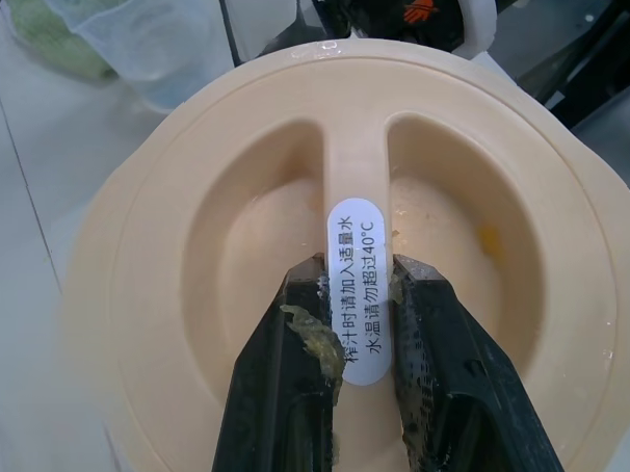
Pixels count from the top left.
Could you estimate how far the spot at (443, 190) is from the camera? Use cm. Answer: 12 cm
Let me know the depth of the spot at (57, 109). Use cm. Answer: 34 cm
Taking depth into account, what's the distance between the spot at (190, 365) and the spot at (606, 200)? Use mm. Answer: 111 mm
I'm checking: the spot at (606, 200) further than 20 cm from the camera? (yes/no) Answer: no
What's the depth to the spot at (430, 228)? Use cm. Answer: 12 cm
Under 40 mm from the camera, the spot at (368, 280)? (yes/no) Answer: no
